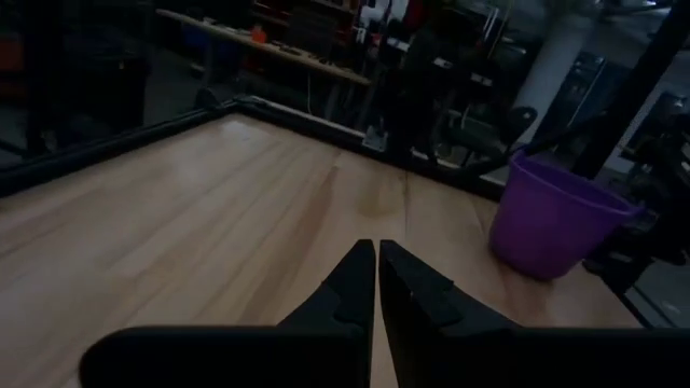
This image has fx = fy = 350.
* **the spot at pixel [455, 304] distance from viewpoint (cm):** 7
* **the spot at pixel [371, 78] or the spot at pixel [262, 85] farther away:** spot at pixel [262, 85]
* **measured distance the spot at pixel [559, 30] to the spot at pixel [371, 78] (cm):** 327
* **the spot at pixel [294, 258] vs the spot at pixel [559, 30] closest:** spot at pixel [294, 258]
* **depth reading for the spot at pixel [497, 301] (cm):** 41
* **depth at the spot at pixel [287, 331] (cm):** 3
